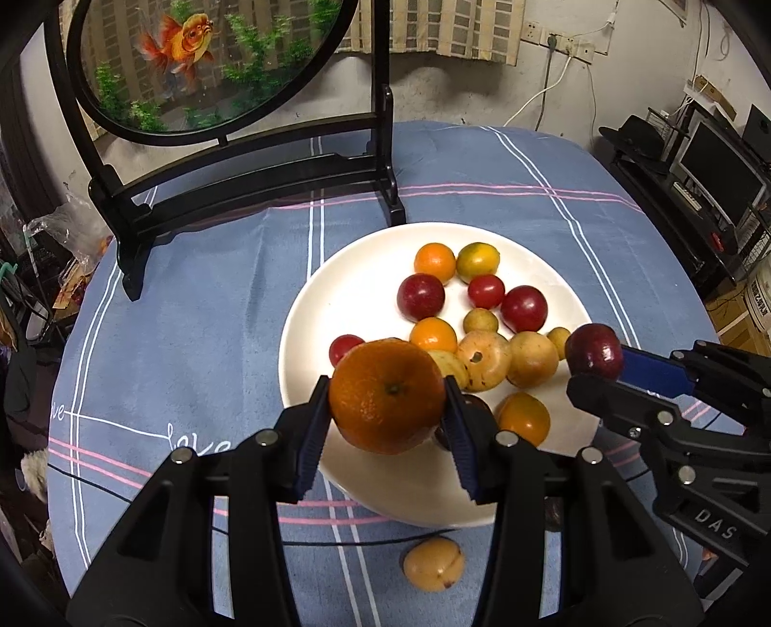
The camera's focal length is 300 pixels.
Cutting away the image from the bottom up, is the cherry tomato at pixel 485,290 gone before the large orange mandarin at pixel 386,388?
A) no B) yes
A
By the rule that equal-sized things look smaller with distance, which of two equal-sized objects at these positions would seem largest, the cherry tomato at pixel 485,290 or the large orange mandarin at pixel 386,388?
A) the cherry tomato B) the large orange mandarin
B
